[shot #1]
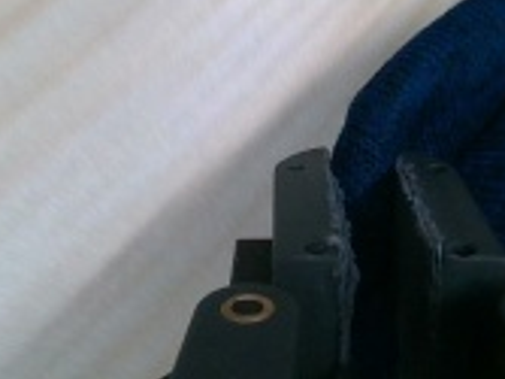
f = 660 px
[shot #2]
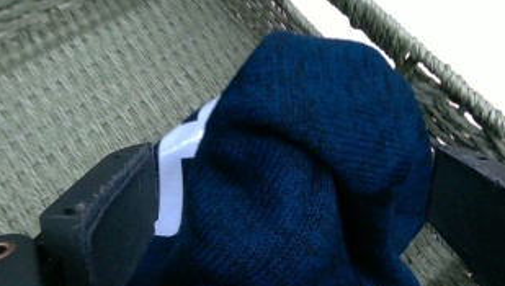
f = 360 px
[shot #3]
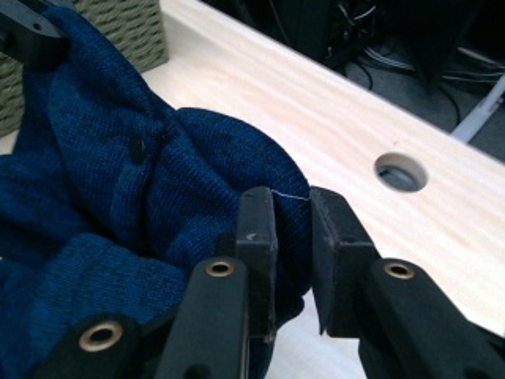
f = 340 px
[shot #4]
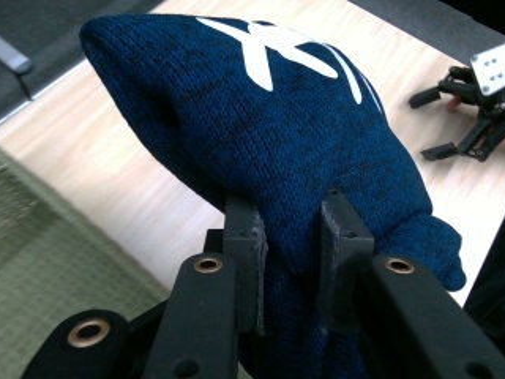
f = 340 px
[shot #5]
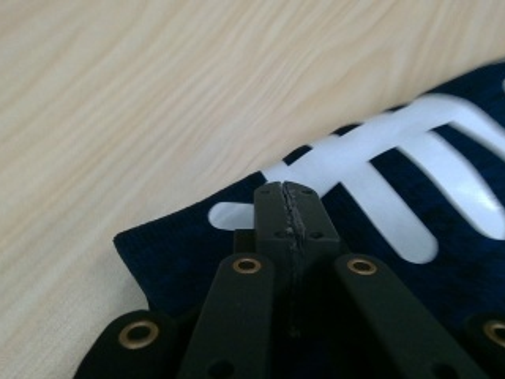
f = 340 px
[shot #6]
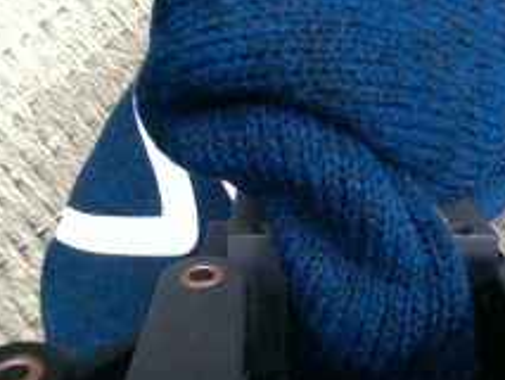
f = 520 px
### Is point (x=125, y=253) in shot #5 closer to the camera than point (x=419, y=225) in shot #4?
yes

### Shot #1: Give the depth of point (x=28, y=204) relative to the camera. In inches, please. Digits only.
5.0

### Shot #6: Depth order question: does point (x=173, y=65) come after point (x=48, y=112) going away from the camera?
no

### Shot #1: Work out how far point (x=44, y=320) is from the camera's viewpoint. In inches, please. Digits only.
4.7

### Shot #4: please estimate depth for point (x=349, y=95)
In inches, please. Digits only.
5.2

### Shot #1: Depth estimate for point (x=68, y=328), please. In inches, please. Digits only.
4.7

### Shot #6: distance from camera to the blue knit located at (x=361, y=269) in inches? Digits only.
3.0

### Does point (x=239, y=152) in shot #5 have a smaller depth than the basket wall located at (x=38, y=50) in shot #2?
yes

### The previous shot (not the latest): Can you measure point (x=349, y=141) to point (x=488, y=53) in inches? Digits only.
4.5

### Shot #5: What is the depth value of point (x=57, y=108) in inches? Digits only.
6.1

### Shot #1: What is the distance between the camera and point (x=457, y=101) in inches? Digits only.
4.3

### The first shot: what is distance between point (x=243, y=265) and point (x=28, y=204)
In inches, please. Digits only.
2.2

